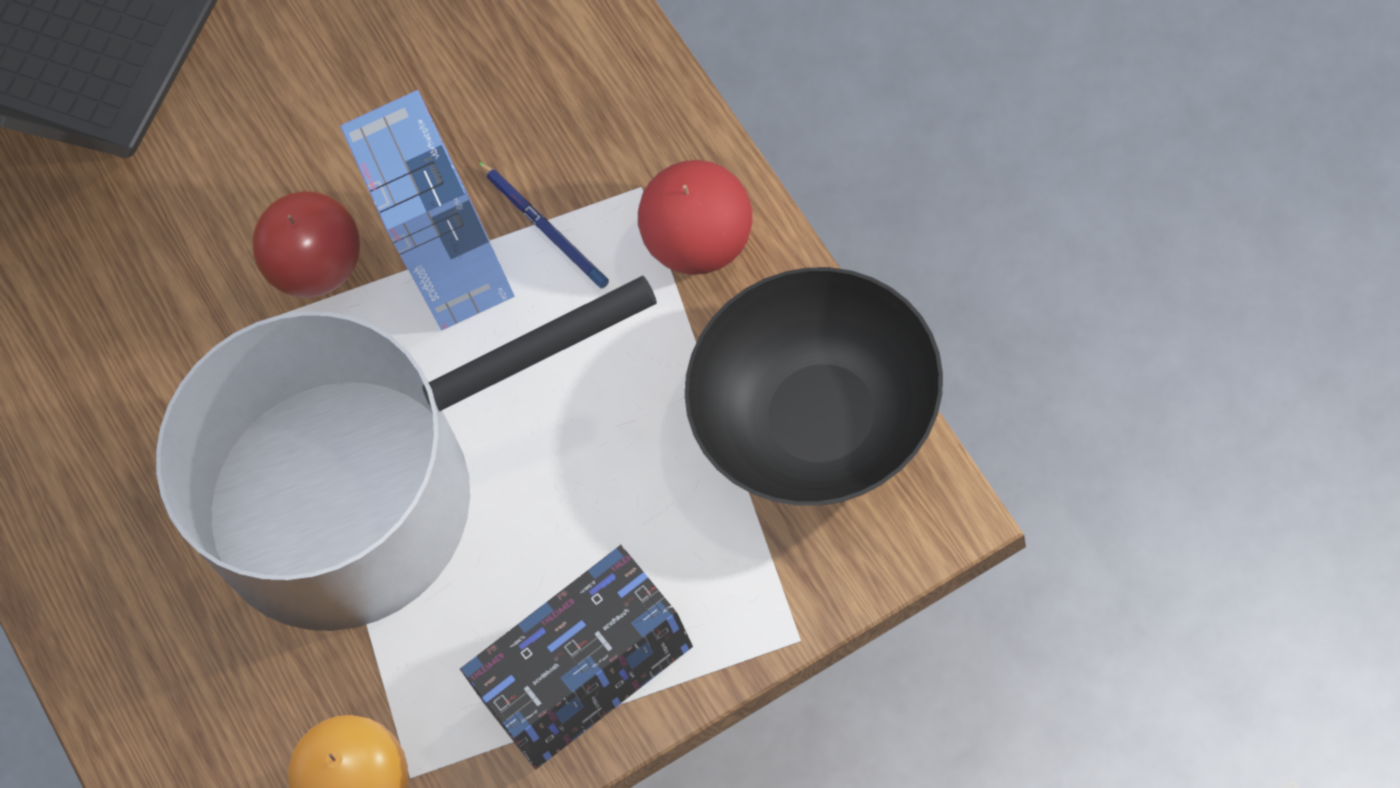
What is the true 3D distance from the box @ <427, 210> to the pencil @ <545, 227>? Roughly is fine. Answer: 0.2m.
Distance between the spot at pixel <191, 480> and the pot @ <335, 458> please
Roughly is fine. Answer: 0.1m.
I'd like the distance from the camera to the pencil @ <545, 227>. Roughly is fine. Answer: 2.3m.
Am I right that the spot at pixel <653, 784> is closer to the camera than the box @ <427, 210>, or not? Answer yes or no. Answer: No.
What depth does the camera see the pot @ <335, 458> at? Roughly is fine. Answer: 2.2m.
